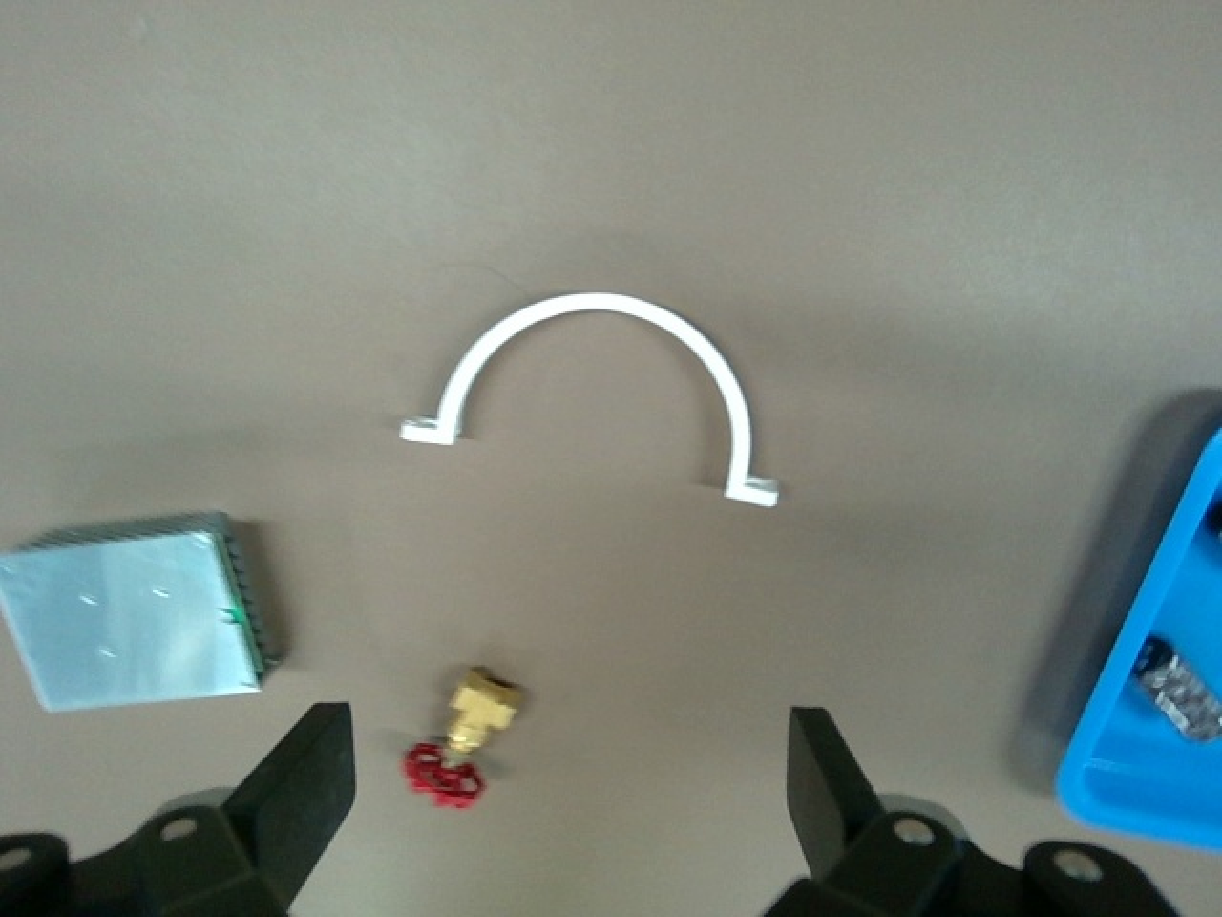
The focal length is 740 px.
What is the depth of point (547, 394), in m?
0.400
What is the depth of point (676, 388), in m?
0.397
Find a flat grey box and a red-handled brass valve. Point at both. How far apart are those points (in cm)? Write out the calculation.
Flat grey box: at (134, 619), depth ≈ 40.4 cm
Red-handled brass valve: at (463, 742), depth ≈ 43.4 cm
Gap in the image plane ≈ 19.2 cm
Depth gap = 43.4 − 40.4 = 3.0 cm
Distance = √(gap in the image plane² + depth gap²) = √(19.2² + 3.0²) = 19.4 cm
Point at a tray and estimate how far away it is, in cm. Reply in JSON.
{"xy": [1156, 625], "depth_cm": 42.7}
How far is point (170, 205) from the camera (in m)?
0.377
